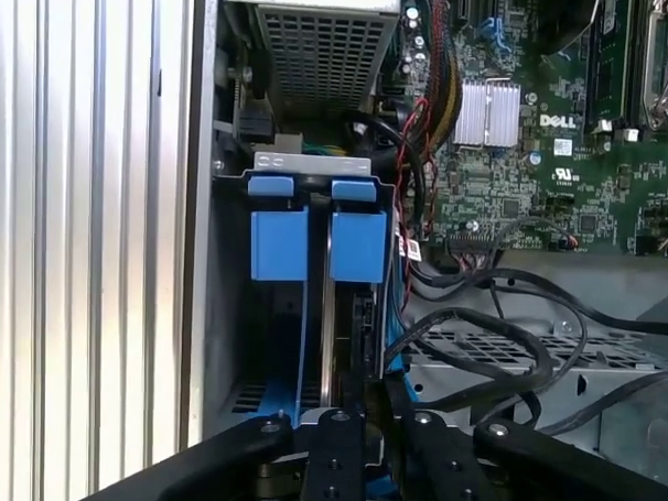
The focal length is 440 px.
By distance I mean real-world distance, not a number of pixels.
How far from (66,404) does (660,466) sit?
35.7 cm

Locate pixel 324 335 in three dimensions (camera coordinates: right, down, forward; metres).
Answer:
(-0.004, 0.034, 0.175)

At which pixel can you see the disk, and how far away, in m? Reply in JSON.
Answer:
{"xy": [355, 330], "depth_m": 0.173}

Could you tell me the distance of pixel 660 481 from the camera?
190 mm

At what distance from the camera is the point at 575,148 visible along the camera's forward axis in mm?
309

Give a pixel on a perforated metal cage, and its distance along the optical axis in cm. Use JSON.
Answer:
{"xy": [502, 356], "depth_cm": 25.8}

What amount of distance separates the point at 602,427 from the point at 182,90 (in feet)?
1.108

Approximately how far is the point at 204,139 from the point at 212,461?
105 millimetres

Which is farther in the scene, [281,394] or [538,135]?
[538,135]

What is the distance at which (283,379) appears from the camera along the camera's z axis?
0.249 metres

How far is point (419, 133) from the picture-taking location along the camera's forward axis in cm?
24.2

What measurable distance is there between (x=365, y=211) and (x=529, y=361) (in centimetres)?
14.8

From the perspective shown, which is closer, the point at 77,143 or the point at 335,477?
the point at 335,477

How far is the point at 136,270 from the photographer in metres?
0.310

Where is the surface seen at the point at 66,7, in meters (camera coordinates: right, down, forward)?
(-0.187, -0.170, 0.305)

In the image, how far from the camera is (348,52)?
0.620 ft

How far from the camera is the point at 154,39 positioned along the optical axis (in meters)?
0.311

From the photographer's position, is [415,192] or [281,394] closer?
[281,394]

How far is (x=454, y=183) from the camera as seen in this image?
303mm
